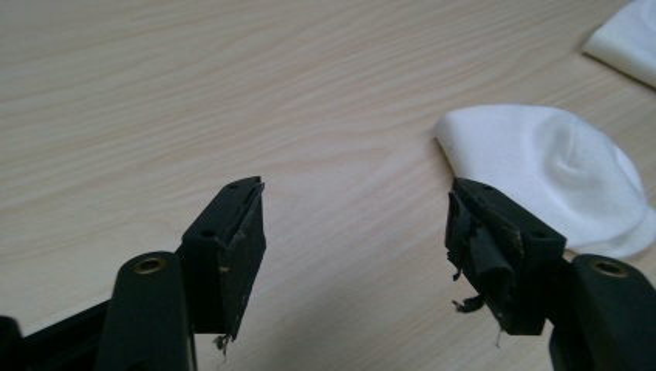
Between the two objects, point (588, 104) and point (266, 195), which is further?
point (588, 104)

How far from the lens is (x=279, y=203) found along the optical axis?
0.520 ft

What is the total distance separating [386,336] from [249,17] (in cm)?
23.1

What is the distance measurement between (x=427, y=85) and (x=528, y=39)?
0.357ft

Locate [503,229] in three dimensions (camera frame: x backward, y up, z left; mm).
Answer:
(-74, -10, -40)

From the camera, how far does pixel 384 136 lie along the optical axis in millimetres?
187

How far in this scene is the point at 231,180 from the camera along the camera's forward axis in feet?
0.539

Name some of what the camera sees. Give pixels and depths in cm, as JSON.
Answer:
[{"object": "folded white cloth", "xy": [554, 175], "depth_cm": 16.3}]

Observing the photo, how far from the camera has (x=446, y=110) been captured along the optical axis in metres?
0.202

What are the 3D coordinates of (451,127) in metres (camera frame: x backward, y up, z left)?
(-0.172, 0.030, -0.064)

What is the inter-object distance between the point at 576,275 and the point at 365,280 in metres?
0.087

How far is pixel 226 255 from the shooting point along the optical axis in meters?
0.070

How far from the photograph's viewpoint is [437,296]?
0.452 ft

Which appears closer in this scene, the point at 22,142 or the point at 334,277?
the point at 334,277

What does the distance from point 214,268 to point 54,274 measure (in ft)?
0.358

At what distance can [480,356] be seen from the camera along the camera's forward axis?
0.126m

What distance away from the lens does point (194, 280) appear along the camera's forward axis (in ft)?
0.230
